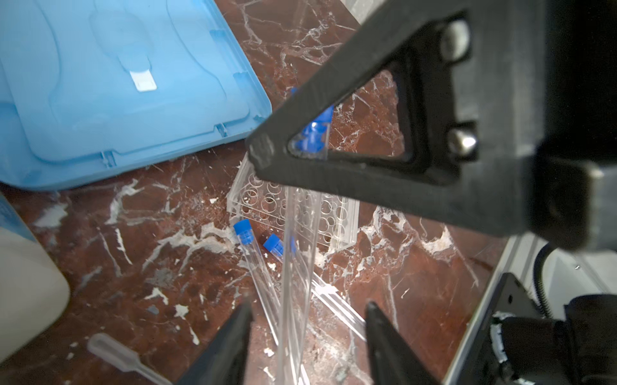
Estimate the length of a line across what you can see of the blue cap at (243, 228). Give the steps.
True size ≈ 2.2 cm
Opposite edges: (240, 221), (249, 243)
Size in pixels = √((249 − 240)² + (243 − 221)²) = 24 px
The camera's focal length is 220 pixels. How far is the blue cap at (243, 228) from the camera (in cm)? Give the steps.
Depth = focal length × true size ÷ size in pixels = 220 × 2.2 ÷ 24 = 20.2 cm
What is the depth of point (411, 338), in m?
0.242
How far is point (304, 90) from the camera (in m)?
0.065
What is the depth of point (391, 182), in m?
0.064
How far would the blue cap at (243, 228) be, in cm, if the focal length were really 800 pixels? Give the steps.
Depth = focal length × true size ÷ size in pixels = 800 × 2.2 ÷ 24 = 73.3 cm
